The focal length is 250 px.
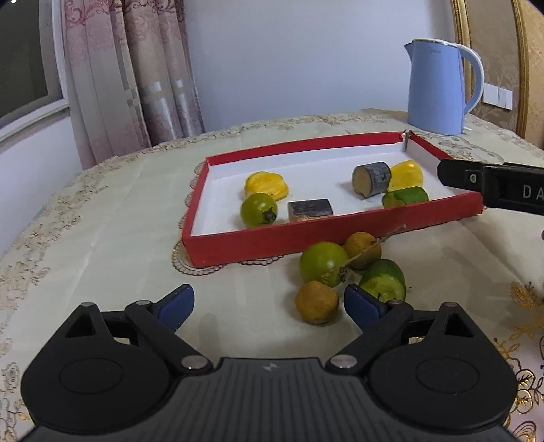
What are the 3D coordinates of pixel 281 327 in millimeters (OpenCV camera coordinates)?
(7, 66, 156)

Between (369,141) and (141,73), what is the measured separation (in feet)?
2.678

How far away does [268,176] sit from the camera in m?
0.276

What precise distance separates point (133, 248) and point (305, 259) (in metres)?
0.187

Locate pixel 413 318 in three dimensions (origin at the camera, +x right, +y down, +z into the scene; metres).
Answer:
(0.057, 0.037, 0.085)

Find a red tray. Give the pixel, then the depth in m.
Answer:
(333, 231), 0.197 m

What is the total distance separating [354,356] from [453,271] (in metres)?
0.166

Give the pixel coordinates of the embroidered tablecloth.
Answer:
(102,244)

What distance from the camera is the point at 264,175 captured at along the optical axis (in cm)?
27.9

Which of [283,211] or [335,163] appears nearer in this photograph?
[283,211]

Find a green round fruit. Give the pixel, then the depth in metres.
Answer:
(259, 209), 0.223 metres

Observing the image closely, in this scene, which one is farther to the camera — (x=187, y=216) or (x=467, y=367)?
(x=187, y=216)

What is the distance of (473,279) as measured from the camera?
15.5 centimetres

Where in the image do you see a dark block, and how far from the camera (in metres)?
(310, 211), 0.201 metres

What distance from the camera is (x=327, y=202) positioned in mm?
206

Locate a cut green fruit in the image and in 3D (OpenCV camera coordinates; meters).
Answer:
(384, 281), at (0.070, 0.034, 0.142)

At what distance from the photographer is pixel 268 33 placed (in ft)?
3.069

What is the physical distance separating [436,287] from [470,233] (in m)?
0.095

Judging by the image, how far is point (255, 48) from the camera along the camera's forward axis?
993 mm

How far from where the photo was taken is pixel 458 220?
0.216m

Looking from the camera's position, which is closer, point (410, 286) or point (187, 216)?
point (410, 286)

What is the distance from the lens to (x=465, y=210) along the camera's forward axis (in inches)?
8.14

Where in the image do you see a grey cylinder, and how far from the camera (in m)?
(371, 178), 0.245 m
